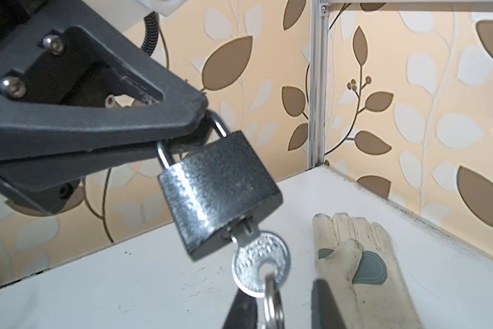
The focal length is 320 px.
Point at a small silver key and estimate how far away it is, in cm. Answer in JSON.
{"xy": [262, 250], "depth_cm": 9.5}
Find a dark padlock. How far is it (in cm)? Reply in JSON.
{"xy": [218, 187], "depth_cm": 9.8}
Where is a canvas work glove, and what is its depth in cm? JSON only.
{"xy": [357, 265], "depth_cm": 51.2}
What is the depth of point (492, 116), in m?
0.541
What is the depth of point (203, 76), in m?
0.689
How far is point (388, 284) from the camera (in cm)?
48.5
